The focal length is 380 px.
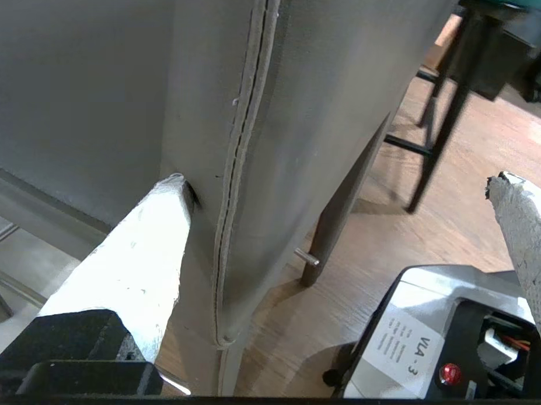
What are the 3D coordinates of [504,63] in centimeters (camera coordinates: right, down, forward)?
(73.2, -43.6, 110.4)

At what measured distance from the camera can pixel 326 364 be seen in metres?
0.763

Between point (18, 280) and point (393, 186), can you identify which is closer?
point (18, 280)

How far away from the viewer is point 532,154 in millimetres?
1168

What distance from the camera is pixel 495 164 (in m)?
1.123

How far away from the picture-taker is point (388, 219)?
1.026 metres

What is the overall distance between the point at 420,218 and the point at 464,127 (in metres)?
0.427

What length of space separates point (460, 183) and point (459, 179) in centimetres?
1.3

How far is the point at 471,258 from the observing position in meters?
0.932

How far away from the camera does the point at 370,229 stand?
3.284ft

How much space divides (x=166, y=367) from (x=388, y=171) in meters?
0.815

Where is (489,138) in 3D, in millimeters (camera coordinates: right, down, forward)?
(729, -212, 1180)

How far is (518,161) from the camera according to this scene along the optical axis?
3.741ft

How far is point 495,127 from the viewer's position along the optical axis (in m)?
1.213

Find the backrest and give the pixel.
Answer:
(299,106)

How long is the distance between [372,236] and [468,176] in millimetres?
380

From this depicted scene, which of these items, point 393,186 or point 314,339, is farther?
point 393,186
